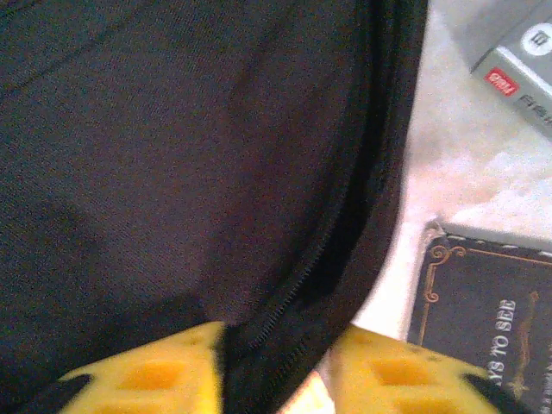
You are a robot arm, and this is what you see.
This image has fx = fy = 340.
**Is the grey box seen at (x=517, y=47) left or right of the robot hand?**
I'm going with right.

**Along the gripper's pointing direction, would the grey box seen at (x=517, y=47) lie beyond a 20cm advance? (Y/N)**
N

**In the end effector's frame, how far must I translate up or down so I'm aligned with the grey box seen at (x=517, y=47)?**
It's 7.3cm up.

